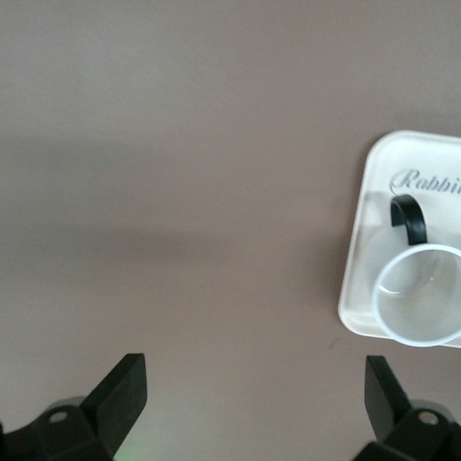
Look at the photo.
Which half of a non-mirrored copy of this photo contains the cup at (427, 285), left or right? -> right
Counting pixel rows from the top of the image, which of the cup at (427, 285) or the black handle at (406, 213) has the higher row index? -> the cup
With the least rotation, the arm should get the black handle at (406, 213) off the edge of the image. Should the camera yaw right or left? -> left
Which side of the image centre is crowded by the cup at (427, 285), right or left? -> right
